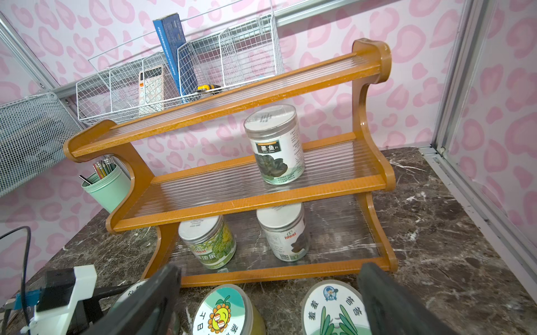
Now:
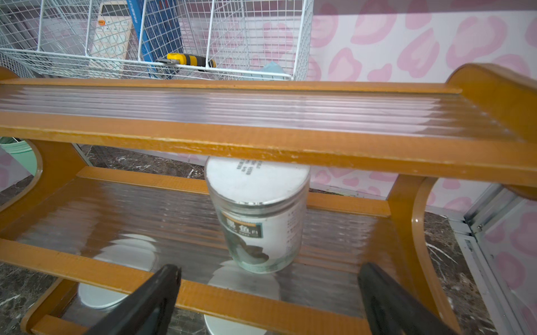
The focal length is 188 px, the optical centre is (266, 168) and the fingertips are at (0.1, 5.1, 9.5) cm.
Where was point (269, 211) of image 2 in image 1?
[281, 131]
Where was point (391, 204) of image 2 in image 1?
[354, 131]
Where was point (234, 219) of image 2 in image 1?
[264, 143]
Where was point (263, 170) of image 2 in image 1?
[273, 118]
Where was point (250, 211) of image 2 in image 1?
[272, 133]
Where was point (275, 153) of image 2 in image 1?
[276, 96]
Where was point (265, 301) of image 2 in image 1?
[291, 190]
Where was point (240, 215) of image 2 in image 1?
[267, 138]
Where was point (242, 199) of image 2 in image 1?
[266, 128]
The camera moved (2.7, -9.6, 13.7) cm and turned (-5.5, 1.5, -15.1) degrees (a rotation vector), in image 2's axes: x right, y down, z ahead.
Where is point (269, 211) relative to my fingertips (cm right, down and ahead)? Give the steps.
In image 1: (281, 131)
Lens distortion: small, but non-square pixels can throw off triangulation
Depth by eye ≈ 12.8 cm
Right of the camera ≈ 0.2 cm
Down from the camera ≈ 2.7 cm
Offset = (right, down, depth) - fingertips = (0.2, 2.7, 12.8) - (0.1, 5.1, 9.5) = (0.1, -2.4, 3.3) cm
Would closing now pinch that exact spot? no
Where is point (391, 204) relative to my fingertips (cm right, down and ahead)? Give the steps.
In image 1: (354, 131)
Lens distortion: small, but non-square pixels can throw off triangulation
Depth by eye ≈ 22.5 cm
Right of the camera ≈ 15.0 cm
Down from the camera ≈ 4.1 cm
Offset = (right, down, depth) - fingertips = (15.0, 4.1, 22.5) - (0.1, 5.1, 9.5) = (14.9, -1.0, 13.0) cm
Would closing now pinch that exact spot? no
